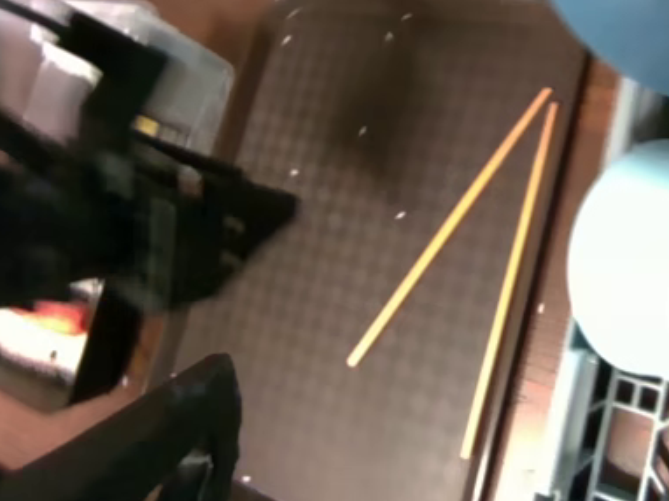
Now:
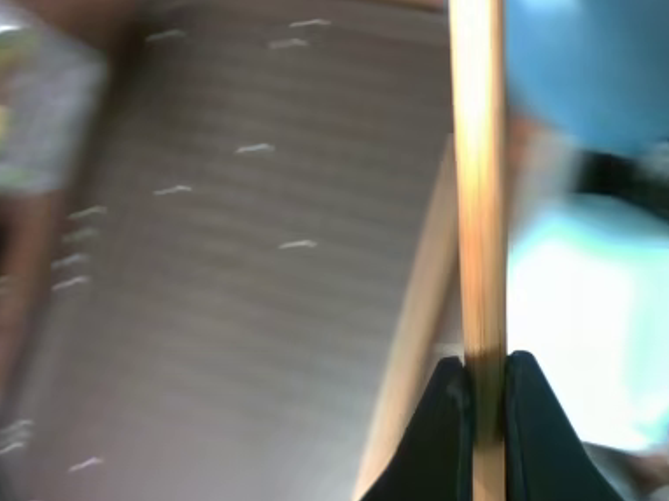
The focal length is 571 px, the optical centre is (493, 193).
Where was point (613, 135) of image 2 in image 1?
out of view
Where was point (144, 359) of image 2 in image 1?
[270, 322]
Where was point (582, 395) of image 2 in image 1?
[656, 322]
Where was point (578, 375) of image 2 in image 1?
[651, 303]
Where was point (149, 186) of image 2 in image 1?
[273, 171]
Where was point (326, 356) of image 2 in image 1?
[424, 317]
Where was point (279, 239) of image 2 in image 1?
[381, 211]
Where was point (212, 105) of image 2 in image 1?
[323, 97]
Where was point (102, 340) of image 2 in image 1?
[236, 306]
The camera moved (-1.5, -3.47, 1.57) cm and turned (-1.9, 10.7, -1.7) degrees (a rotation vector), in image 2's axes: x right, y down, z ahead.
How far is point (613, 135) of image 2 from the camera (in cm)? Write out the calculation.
In image 1: out of view, so can't triangulate
Depth by eye ≈ 25.7 cm
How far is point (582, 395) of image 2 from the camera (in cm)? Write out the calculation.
In image 1: (656, 322)
Lens distortion: small
With the camera's turn undone = (656, 322) rotated by (1.9, -10.7, 1.7) degrees = (541, 301)
Parallax in y = 301 − 395 = -94 px
Pixels from centre = 301 − 193 = 108 px
Depth = (focal length × move down − pixels from centre × move ahead) / parallax = (571 × (-3.47) − 108 × 1.57) / (-94) = (-1981.37 − 169.56) / (-94) = -2150.93 / (-94) = 22.9 cm
